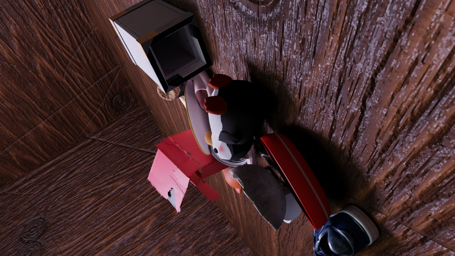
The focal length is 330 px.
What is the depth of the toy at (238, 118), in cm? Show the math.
Edge pixels: (228, 76), (228, 160)
Physical size ≈ 18.1 cm
Apparent size = 160 − 76 = 84 px
Depth = focal length × physical size ÷ apparent size = 330 × 18.1 ÷ 84 = 71.1 cm
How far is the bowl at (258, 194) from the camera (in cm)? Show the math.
Edge pixels: (232, 167), (279, 228)
Physical size ≈ 18.2 cm
Apparent size = √((279 − 232)² + (228 − 167)²) = 77 px
Depth = focal length × physical size ÷ apparent size = 330 × 18.2 ÷ 77 = 78.0 cm
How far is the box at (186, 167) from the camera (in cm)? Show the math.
Edge pixels: (159, 142), (212, 201)
Physical size ≈ 25.8 cm
Apparent size = √((212 − 159)² + (201 − 142)²) = 79 px
Depth = focal length × physical size ÷ apparent size = 330 × 25.8 ÷ 79 = 107.8 cm
